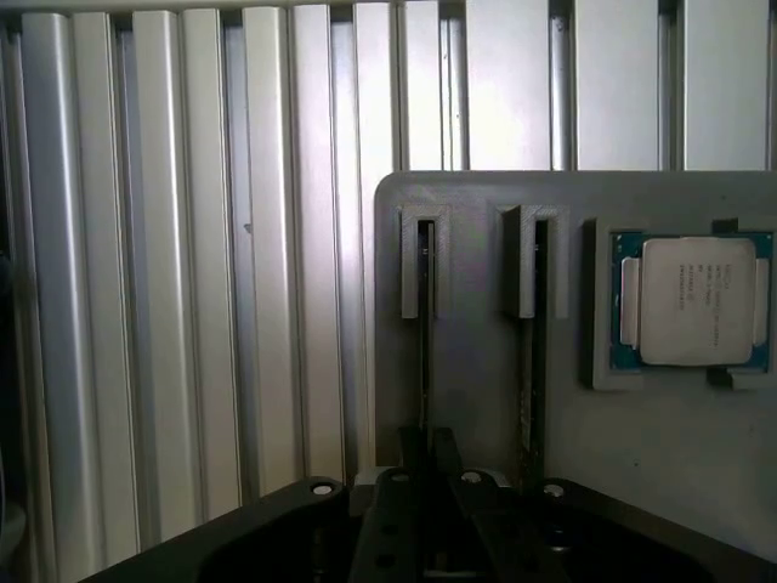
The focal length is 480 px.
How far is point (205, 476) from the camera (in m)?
0.177
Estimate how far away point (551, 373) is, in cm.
16.8
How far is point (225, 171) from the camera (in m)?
0.172
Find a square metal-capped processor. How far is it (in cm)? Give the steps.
Position in the image: (697, 286)
Opposite edges: (695, 365), (699, 237)
Size in the image = sqrt((699 - 695)**2 + (365 - 237)**2) = 128 px
True size ~ 4.1 cm
Depth = focal length * true size / size in the image = 480 * 4.1 / 128 = 15.4 cm
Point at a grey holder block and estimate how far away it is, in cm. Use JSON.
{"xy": [414, 213], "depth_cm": 15.4}
